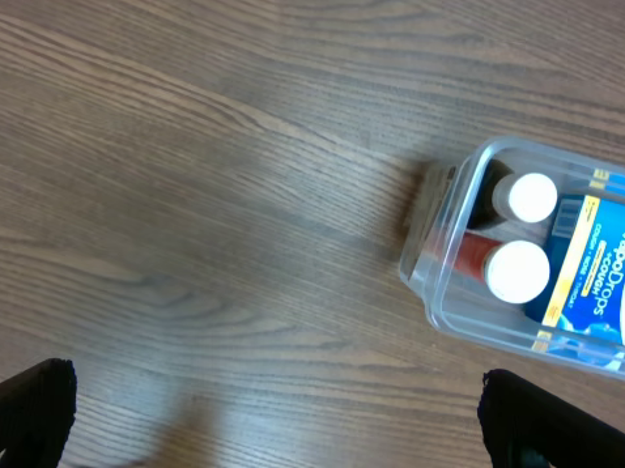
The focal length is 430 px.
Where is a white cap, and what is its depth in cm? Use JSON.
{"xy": [517, 267], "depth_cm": 22.6}
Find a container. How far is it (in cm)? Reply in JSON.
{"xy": [429, 266], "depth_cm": 28.2}
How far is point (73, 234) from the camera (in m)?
0.348
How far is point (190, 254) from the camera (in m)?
0.357
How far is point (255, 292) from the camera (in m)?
0.365
